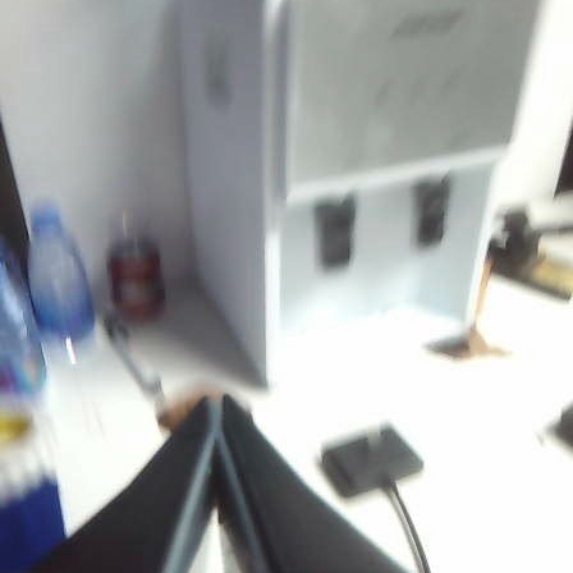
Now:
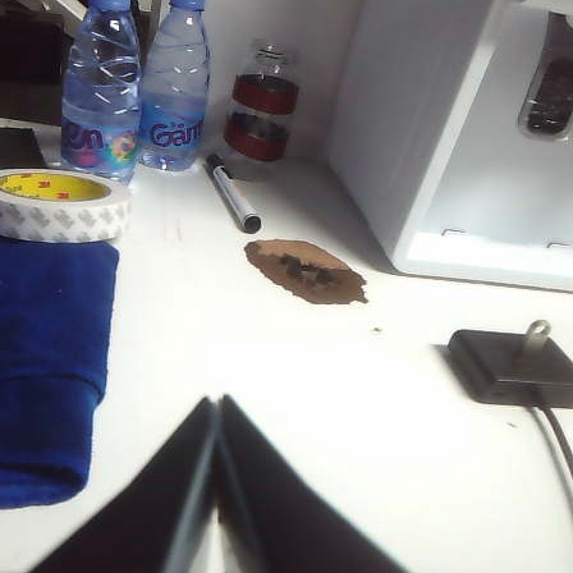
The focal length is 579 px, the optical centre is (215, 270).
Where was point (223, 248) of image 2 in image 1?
[137, 420]
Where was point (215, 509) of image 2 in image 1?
on the gripper
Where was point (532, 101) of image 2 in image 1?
[318, 248]
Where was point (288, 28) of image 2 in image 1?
[132, 206]
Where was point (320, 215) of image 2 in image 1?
[207, 349]
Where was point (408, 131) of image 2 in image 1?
[244, 283]
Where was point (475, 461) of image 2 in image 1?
hidden
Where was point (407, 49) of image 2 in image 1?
[222, 218]
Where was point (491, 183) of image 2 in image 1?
[320, 294]
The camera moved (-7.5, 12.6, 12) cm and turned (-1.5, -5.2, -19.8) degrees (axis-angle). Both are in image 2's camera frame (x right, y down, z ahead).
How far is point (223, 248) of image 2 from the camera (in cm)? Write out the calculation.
Match in image 1: (137, 420)
Lens distortion: small
Without the rotation = (137, 420) rotated by (1.5, 5.2, 19.8) degrees = (147, 377)
Disparity in y = 377 − 248 = 129 px
Pixels from centre = 377 − 270 = 107 px
Depth = (focal length × move down − pixels from centre × move ahead) / disparity = (579 × 12.6 − 107 × 12) / 129 = (7295.4 − 1284) / 129 = 6011.4 / 129 = 46.6 cm
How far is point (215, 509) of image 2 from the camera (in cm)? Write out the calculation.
Match in image 1: it moves with the camera, so can't triangulate
Depth by eye ≈ 7.4 cm
